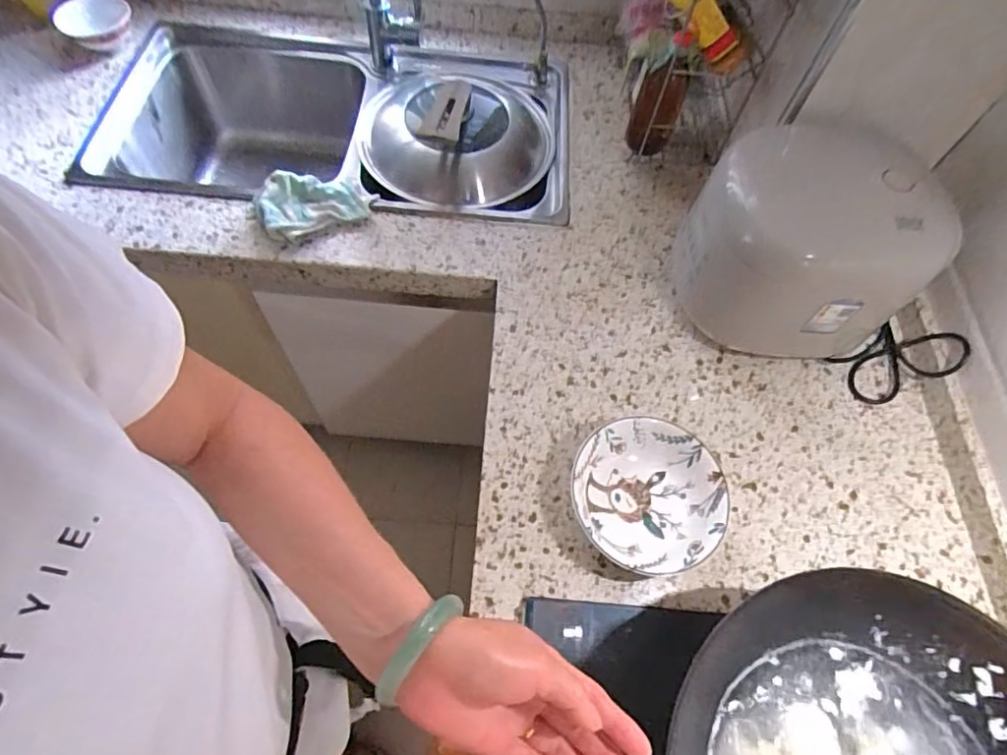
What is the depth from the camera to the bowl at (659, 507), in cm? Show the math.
Edges: (649, 416), (649, 577)
Actual size across the line of sight ~ 18.3 cm
Size in the image = 577 - 416 = 161 px
Focal length ~ 550 px
Depth = focal length * actual size / size in the image = 550 * 18.3 / 161 = 62.5 cm
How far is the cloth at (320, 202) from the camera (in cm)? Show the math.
Edges: (255, 202), (370, 216)
Actual size across the line of sight ~ 16.8 cm
Size in the image = sqrt((370 - 255)**2 + (216 - 202)**2) = 116 px
Depth = focal length * actual size / size in the image = 550 * 16.8 / 116 = 79.7 cm
